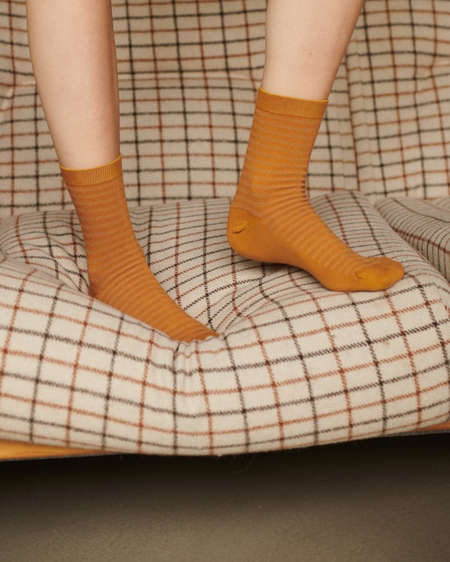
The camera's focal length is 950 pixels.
Input: camera to the ribbed sock cuff located at (290, 105) distance pls
Output: 44.0 in
Input: Are the camera and the point at (401, 348) separated by more than 80 in? Write 1 for yes and 0 for no.
Output: 0
Input: Work out how far the sock on right foot located at (289, 206) is from the ribbed sock cuff located at (290, 105).
Output: 4.8 in
Input: What is the direct line distance between the point at (259, 238) and the sock on left foot located at (122, 255)?
Output: 6.8 in
